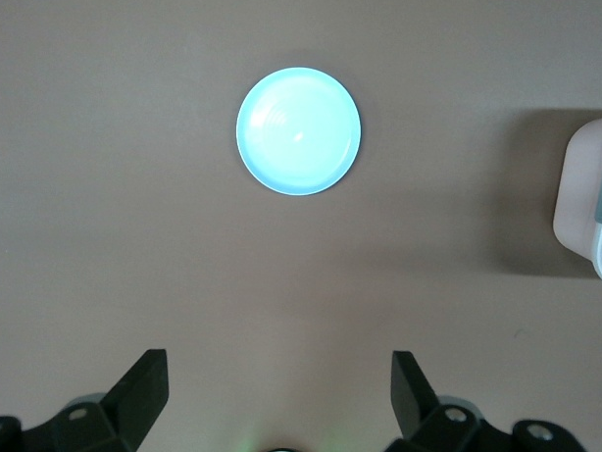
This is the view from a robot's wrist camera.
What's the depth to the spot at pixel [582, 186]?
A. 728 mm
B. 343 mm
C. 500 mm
C.
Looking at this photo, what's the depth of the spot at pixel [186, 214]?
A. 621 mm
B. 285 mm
A.
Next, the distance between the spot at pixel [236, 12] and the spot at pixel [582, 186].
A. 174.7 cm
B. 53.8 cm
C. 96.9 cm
B.
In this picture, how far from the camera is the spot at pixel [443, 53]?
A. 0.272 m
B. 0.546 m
B.
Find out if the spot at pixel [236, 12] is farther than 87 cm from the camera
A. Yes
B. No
B.
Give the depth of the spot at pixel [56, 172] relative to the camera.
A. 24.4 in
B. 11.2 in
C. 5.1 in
A.
